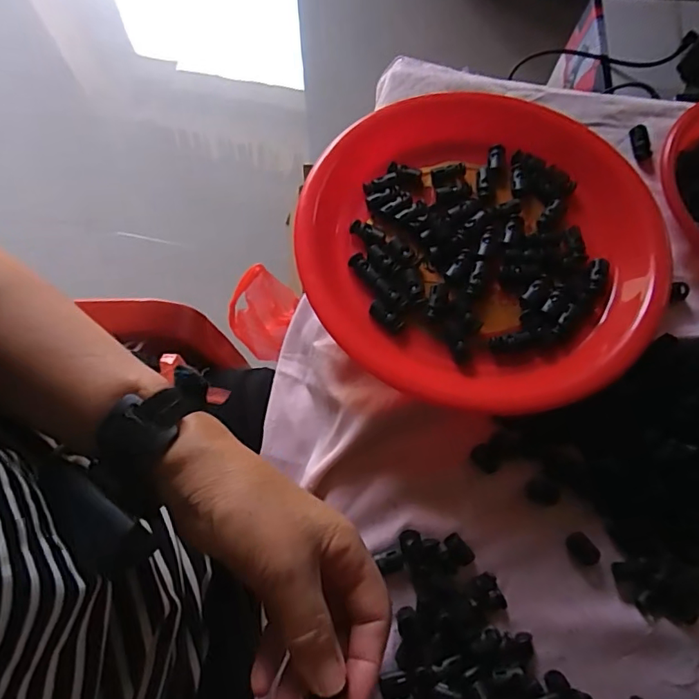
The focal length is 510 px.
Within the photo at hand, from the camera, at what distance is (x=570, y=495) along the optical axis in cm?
34.7

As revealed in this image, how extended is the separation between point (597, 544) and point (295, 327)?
0.270 metres

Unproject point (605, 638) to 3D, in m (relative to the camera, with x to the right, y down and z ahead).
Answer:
(0.163, 0.184, 0.324)

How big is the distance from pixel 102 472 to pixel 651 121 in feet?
1.587

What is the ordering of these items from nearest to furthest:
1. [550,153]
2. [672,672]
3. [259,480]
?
1. [259,480]
2. [672,672]
3. [550,153]

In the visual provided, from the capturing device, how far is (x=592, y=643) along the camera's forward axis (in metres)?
0.323

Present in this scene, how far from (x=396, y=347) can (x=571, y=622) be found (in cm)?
20.9

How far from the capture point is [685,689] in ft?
1.043

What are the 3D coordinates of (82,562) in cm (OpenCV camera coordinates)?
(-13.7, 10.9, 26.1)

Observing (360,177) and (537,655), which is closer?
(537,655)

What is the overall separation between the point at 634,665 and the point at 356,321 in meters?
0.281

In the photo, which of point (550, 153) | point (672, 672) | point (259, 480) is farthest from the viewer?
point (550, 153)

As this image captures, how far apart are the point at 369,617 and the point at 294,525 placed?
62 mm

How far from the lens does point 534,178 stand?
1.298ft

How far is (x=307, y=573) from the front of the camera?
0.792 feet

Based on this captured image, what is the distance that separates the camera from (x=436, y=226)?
37.4 cm

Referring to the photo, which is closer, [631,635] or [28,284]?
[28,284]

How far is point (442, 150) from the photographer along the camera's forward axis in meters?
0.413

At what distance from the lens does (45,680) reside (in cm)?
23.9

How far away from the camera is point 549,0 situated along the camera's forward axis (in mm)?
1136

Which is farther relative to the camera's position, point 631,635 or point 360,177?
point 360,177

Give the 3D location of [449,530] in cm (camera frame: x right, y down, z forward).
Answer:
(6.7, 12.1, 34.1)

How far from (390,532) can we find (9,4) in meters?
2.166
